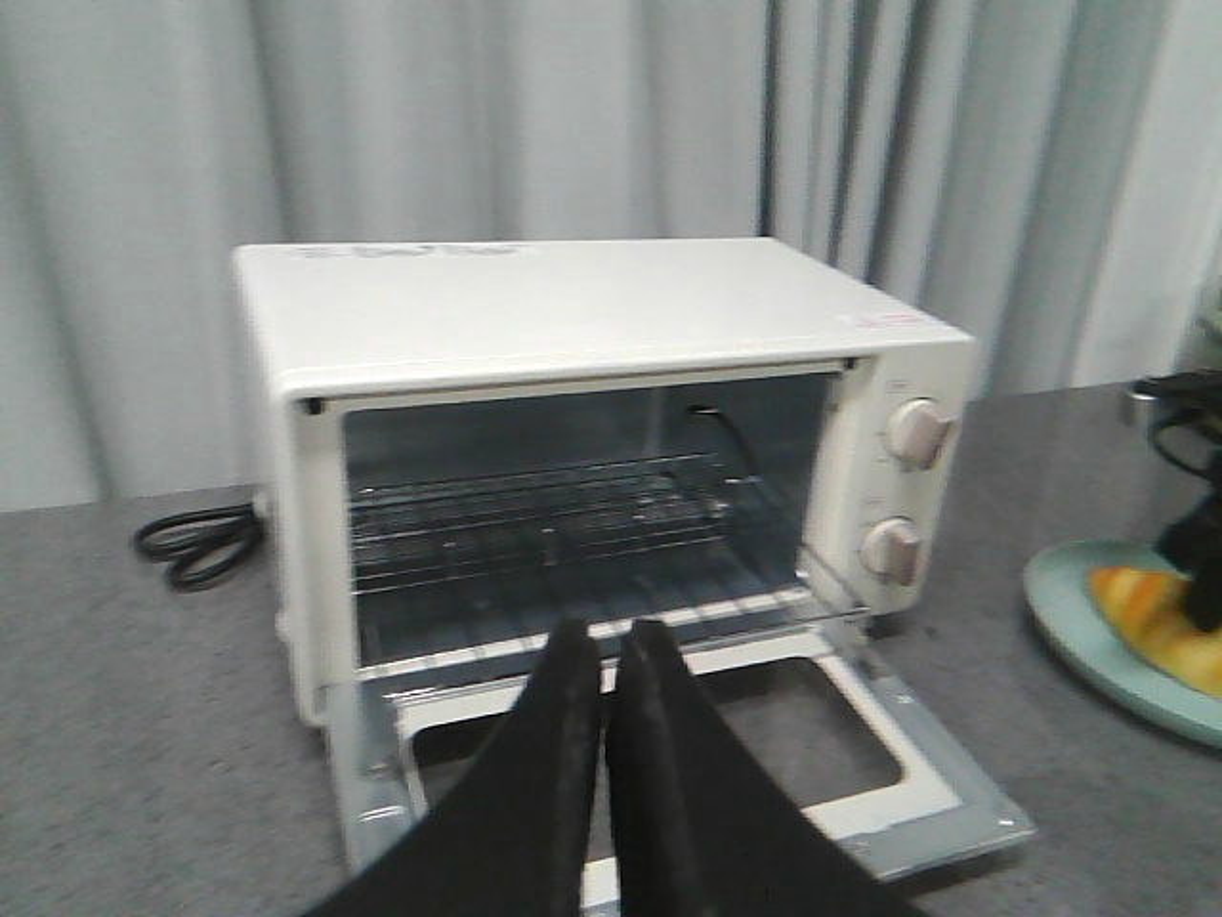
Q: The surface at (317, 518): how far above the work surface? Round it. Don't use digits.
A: Fourteen centimetres.
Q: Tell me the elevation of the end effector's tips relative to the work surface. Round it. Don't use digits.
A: Twenty-eight centimetres.
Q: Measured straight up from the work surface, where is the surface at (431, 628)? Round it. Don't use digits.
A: Four centimetres.
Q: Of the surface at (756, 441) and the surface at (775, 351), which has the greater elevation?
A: The surface at (775, 351).
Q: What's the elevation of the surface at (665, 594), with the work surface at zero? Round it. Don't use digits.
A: Four centimetres.
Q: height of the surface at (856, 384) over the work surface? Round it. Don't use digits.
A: Eighteen centimetres.
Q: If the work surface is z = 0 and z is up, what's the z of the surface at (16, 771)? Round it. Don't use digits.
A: Zero centimetres.
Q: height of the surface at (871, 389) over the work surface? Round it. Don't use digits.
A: Eighteen centimetres.
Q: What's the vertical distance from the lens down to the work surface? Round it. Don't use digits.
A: Thirty-six centimetres.
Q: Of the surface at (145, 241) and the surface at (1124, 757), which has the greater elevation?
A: The surface at (145, 241).
